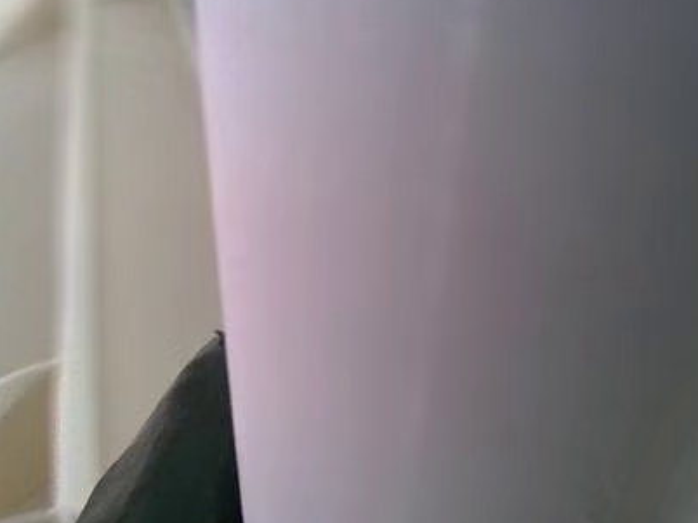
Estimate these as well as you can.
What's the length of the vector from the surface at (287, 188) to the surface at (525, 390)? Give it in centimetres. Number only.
2.2
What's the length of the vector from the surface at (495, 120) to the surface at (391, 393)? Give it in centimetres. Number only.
2.2
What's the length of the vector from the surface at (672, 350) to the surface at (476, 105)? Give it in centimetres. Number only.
2.2
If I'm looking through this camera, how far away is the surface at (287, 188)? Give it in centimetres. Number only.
5.1
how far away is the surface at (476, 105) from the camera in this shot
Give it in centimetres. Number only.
4.2
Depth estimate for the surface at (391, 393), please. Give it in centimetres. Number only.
5.2
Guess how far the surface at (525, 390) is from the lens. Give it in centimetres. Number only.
4.9
